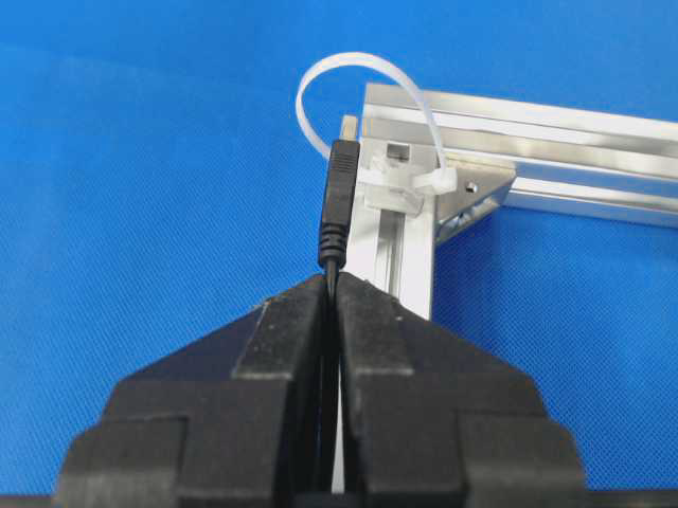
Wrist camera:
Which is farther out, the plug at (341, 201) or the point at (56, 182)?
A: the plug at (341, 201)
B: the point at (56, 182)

B

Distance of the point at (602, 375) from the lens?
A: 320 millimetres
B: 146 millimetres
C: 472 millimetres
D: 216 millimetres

D

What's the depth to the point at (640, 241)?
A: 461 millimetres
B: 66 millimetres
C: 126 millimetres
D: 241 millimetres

D

